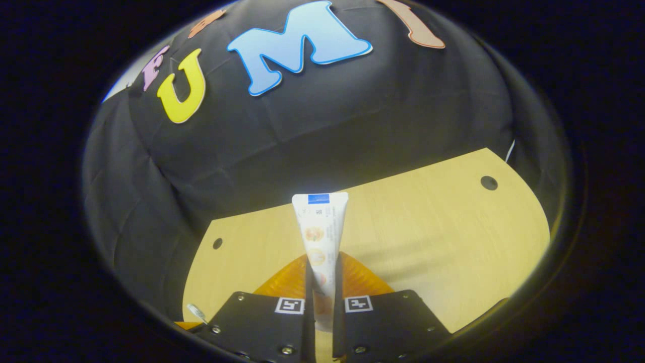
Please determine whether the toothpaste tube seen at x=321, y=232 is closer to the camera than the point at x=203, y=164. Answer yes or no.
Yes.
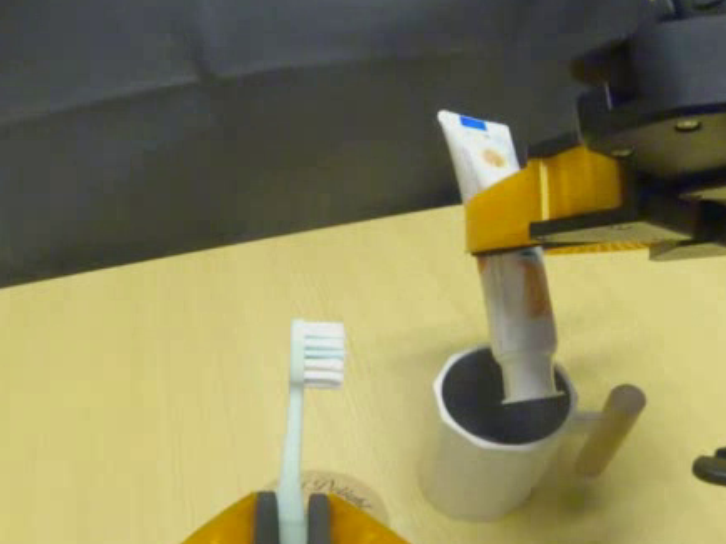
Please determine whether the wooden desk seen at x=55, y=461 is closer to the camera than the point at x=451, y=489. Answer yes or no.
No.
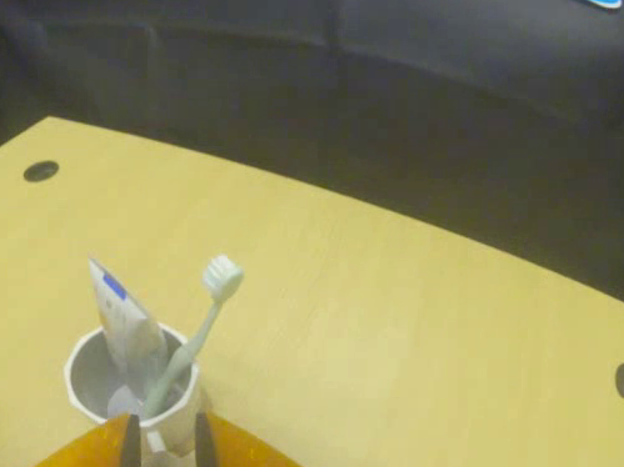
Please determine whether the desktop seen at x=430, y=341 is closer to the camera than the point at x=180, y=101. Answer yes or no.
Yes.
